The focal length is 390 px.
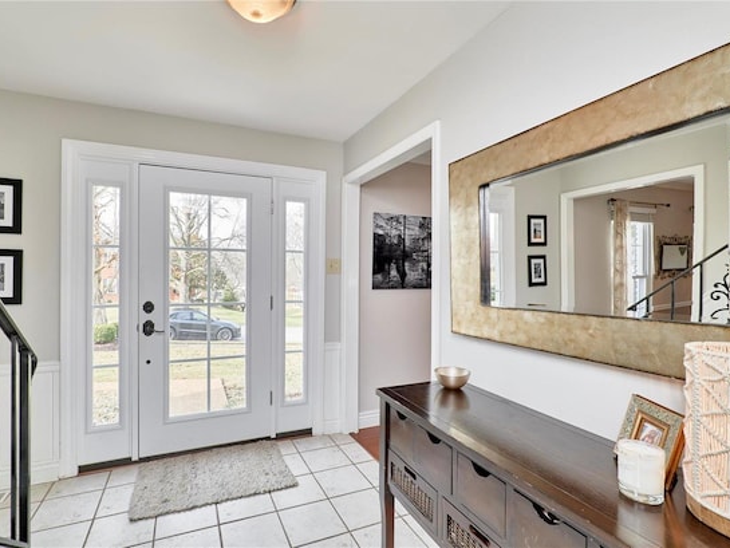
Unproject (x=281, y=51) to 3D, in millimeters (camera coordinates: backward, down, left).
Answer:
(-1965, -1127, 424)

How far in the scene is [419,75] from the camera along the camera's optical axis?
7.27 ft

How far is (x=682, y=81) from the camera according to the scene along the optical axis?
1.07 m

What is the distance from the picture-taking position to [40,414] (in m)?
2.39

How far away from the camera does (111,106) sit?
102 inches

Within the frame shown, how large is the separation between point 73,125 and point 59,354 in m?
1.49

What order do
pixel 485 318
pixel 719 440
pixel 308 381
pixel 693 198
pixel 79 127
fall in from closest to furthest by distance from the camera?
pixel 719 440
pixel 693 198
pixel 485 318
pixel 79 127
pixel 308 381

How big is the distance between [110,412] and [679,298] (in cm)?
312

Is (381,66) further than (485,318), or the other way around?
(381,66)

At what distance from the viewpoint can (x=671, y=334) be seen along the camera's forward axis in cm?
109

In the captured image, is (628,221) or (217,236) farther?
(217,236)

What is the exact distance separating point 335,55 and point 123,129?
1.63 meters

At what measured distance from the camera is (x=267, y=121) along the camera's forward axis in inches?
112

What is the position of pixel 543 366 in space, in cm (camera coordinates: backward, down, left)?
(-150, 35, -67)

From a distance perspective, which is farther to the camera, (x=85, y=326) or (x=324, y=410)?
(x=324, y=410)

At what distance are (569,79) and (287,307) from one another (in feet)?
7.83

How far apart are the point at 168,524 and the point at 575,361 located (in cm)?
214

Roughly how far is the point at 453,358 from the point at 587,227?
3.00 ft

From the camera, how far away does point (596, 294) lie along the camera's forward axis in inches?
51.9

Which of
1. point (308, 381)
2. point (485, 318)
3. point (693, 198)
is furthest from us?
point (308, 381)

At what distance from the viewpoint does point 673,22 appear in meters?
1.12

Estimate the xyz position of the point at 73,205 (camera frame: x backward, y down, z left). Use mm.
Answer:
(-2457, -444, 1898)

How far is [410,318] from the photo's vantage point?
356 cm
